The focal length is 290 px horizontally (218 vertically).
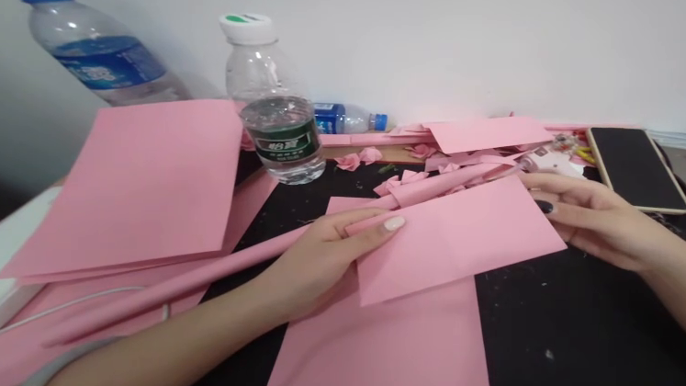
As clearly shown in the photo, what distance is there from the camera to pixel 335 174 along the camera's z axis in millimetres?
374

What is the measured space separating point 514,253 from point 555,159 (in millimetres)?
204

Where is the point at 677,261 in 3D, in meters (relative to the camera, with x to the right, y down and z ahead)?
(0.231, 0.069, 0.170)

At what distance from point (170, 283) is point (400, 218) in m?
0.192

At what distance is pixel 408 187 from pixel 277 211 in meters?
0.143

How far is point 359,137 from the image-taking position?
380mm

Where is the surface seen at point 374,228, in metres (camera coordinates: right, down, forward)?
(0.026, 0.036, 0.244)

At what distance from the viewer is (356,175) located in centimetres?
36.8

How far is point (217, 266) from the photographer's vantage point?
29.7 cm

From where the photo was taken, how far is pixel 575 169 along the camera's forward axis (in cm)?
29.6

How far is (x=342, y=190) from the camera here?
35.5 centimetres

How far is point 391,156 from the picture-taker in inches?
15.33

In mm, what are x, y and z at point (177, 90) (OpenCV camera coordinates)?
(-192, -165, 382)

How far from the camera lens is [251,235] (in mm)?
340

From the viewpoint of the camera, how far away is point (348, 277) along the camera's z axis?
271 millimetres
